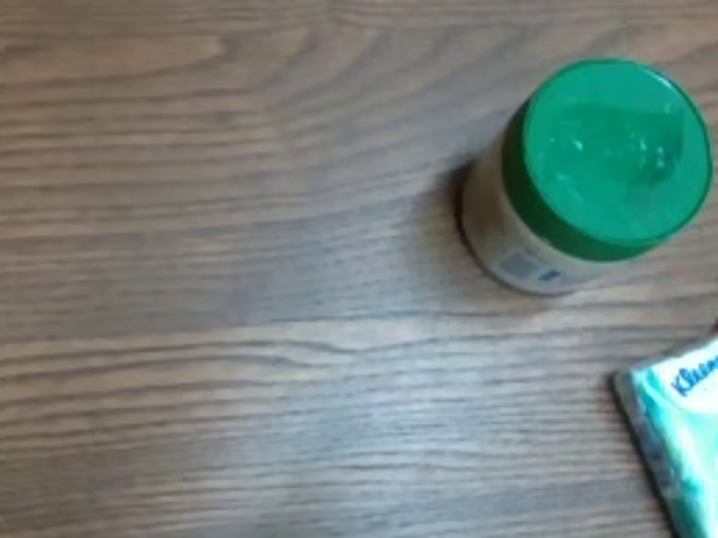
The green cap appears at a camera distance of 29.2 centimetres.
In reality, the green cap is 6.4 centimetres wide.
